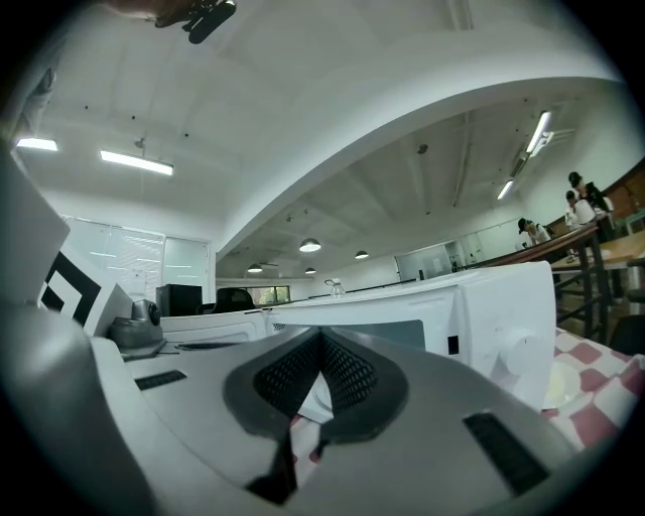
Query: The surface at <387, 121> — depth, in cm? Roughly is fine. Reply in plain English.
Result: Measured from the camera, the surface at <387, 121> is 90 centimeters away.
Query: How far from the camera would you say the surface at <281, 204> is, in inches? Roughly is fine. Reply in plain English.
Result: Relative to the camera, the surface at <281, 204> sits at a depth of 70 inches.
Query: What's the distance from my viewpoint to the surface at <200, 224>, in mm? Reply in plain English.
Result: The camera is separated from the surface at <200, 224> by 2566 millimeters.
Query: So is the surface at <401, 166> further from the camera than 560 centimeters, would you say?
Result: no
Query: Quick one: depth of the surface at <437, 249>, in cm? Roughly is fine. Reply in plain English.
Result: The distance from the camera to the surface at <437, 249> is 428 centimeters.
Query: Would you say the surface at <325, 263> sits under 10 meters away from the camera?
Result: yes
